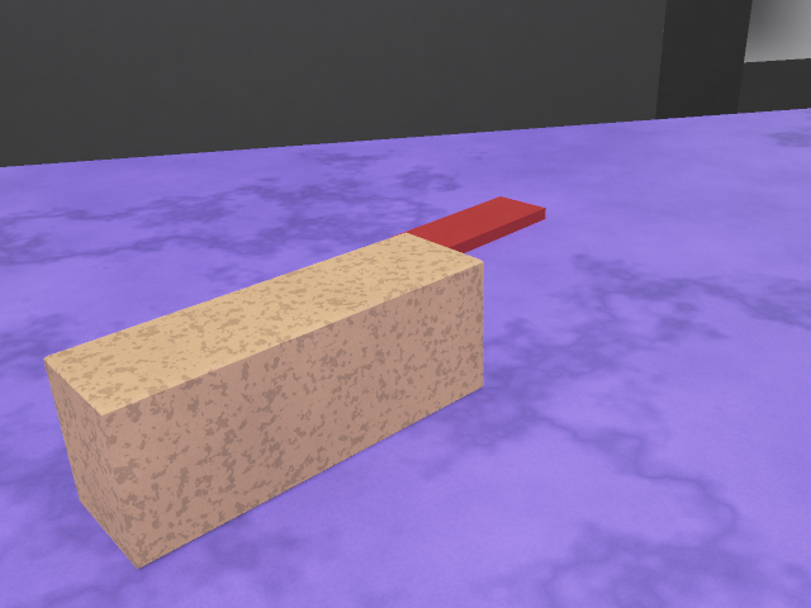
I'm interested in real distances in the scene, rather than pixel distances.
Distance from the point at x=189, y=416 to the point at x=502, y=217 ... 20.9 cm
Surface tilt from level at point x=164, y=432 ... 90 deg
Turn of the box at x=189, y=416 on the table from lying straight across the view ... 41 deg
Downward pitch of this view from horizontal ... 25 deg
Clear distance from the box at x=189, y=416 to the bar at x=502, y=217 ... 7.0 cm
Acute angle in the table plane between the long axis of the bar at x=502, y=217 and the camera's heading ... 47 deg
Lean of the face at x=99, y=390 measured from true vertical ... 90 deg
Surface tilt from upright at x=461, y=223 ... 90 deg
